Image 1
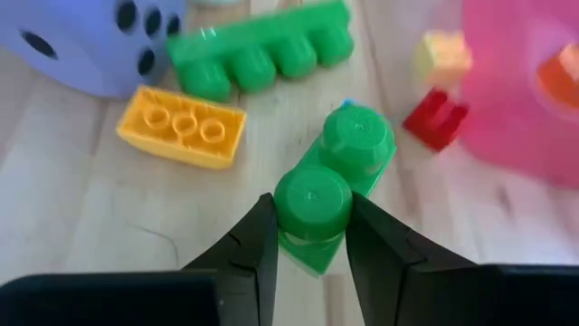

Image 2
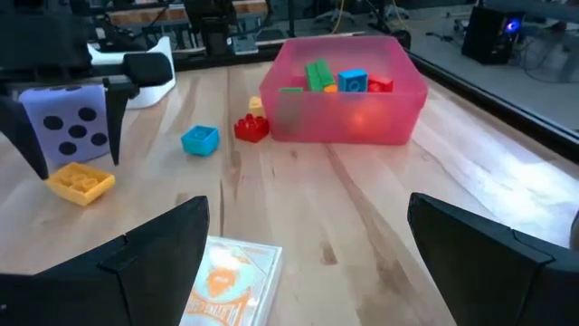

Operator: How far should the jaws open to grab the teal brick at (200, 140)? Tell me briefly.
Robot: Somewhere near 1.7 inches.
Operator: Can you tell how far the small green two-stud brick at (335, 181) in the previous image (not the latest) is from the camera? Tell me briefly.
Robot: Depth: 3.8 inches.
